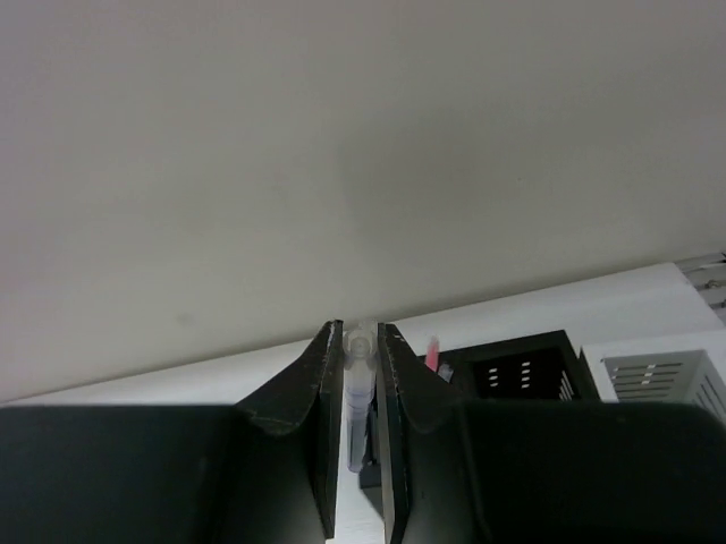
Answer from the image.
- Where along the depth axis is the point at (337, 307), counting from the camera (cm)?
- approximately 57.4 cm
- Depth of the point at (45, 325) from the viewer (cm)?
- approximately 56.2 cm
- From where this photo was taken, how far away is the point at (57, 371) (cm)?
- approximately 63.0 cm
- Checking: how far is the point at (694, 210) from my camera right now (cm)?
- approximately 50.5 cm
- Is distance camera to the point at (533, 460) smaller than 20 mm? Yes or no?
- no
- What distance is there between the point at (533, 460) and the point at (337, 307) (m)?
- approximately 0.546 m
